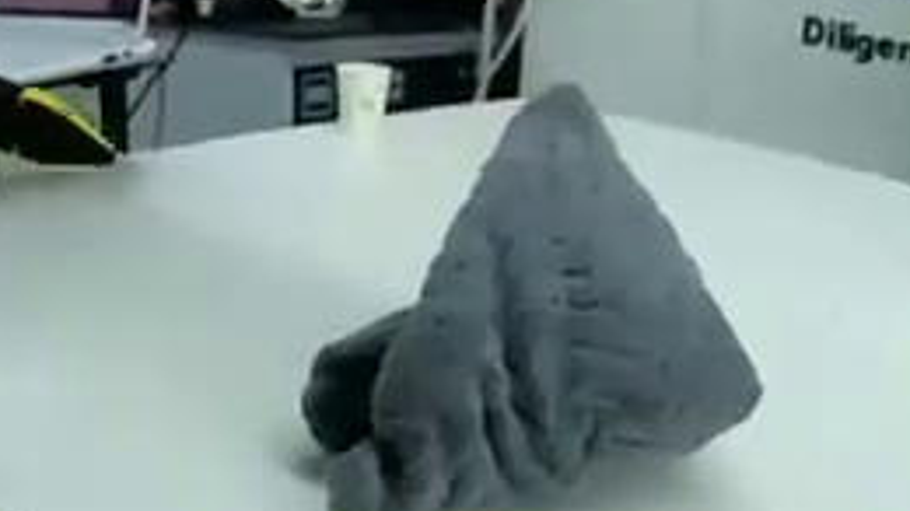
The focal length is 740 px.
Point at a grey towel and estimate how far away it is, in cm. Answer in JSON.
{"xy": [565, 344], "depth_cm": 26.4}
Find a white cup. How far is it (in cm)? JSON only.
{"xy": [362, 82], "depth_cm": 92.5}
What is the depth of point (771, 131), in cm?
251.2
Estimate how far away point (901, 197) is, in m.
0.818
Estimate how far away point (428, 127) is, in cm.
102.3
